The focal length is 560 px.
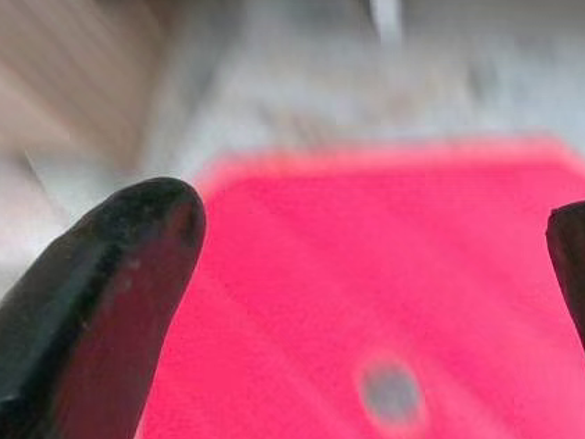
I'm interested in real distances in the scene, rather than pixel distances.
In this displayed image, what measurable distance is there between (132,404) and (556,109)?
2.644 ft

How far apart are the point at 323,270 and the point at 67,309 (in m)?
0.229

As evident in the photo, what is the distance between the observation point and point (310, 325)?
0.281 metres

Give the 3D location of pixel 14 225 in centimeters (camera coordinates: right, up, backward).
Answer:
(-41.3, -0.8, -87.4)

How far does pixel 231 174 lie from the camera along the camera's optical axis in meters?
0.318

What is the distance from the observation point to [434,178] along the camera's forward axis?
29.1 centimetres

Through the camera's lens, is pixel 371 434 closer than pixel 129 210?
No

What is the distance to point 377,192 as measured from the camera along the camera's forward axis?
0.969 ft

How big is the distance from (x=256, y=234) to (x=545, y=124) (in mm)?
601

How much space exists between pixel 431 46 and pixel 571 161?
1.943ft

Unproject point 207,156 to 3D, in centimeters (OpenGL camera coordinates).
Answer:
(-12.4, 9.4, -83.9)

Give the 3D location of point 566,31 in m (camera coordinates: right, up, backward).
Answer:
(0.406, 0.279, -0.790)

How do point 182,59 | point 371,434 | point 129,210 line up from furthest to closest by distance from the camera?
point 182,59 → point 371,434 → point 129,210

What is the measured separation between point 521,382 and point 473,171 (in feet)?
0.347

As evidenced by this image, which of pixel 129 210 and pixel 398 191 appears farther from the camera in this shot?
pixel 398 191

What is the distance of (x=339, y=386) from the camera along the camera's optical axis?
0.268 metres

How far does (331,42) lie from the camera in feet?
2.808

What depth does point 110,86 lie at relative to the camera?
2.530 feet

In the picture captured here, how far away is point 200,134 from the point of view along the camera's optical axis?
85.4 cm

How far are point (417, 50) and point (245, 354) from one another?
2.168 ft

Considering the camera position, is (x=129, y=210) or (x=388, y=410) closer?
(x=129, y=210)

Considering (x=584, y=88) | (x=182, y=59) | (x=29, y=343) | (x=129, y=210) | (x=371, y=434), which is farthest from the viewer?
(x=182, y=59)

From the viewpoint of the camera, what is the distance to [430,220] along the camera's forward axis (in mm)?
284
